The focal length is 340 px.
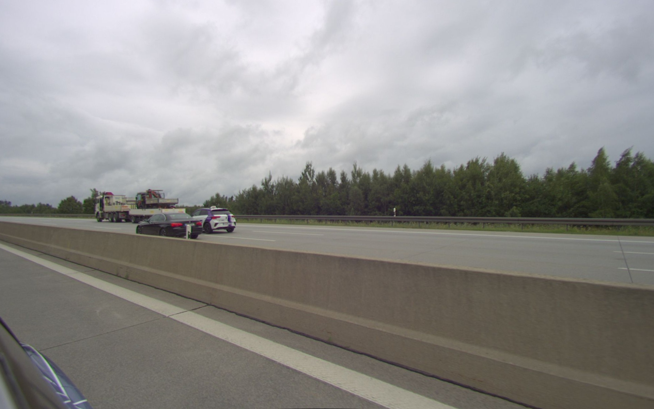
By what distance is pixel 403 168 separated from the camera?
63.6 m

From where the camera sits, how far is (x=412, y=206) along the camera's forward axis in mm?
57494

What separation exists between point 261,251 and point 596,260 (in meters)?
9.90

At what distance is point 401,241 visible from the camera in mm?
14660

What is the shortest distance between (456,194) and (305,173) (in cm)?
3544

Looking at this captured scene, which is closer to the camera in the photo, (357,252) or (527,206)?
(357,252)

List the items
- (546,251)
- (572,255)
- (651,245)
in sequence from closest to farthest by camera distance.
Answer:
(572,255), (546,251), (651,245)

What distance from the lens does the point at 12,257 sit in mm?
10947

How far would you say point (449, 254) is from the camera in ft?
34.4

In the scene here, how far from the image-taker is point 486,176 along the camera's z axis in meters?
55.4

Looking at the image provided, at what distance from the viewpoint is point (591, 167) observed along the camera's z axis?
1783 inches

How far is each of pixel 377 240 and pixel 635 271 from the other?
8814 mm

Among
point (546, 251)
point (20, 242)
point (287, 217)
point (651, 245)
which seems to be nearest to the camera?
point (546, 251)

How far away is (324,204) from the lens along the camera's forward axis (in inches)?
2628

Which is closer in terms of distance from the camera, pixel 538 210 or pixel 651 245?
pixel 651 245

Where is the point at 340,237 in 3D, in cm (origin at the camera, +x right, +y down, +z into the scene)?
(91, 166, 1718)

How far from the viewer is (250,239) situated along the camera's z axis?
665 inches

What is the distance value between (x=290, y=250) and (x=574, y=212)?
1879 inches

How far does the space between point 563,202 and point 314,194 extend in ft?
147

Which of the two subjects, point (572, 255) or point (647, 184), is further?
point (647, 184)

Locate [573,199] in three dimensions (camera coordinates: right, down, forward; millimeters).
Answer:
(32809, -420, 44362)

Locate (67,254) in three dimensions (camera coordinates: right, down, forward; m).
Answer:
(-7.40, 1.45, 9.90)

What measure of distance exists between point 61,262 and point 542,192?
53.1 metres
